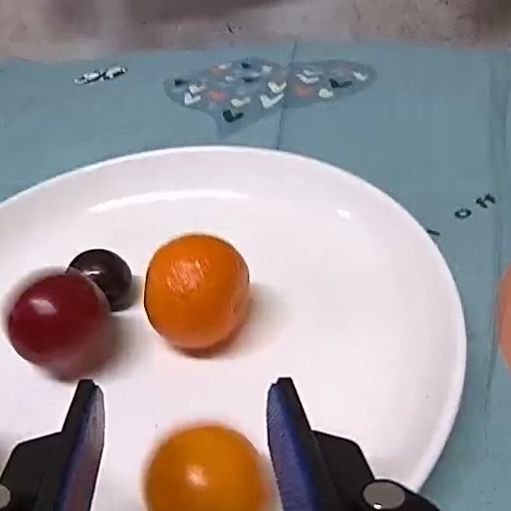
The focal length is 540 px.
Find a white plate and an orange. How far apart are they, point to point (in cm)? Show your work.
White plate: at (355, 300), depth ≈ 22.3 cm
Orange: at (198, 277), depth ≈ 20.5 cm
Offset in the image plane ≈ 6.8 cm
Depth offset = 22.3 - 20.5 = 1.8 cm
Distance = √(offset in the image plane² + depth offset²) = √(6.8² + 1.8²) = 7.0 cm
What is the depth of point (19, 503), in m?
0.08
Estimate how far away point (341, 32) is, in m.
0.89
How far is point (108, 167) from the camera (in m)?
0.31
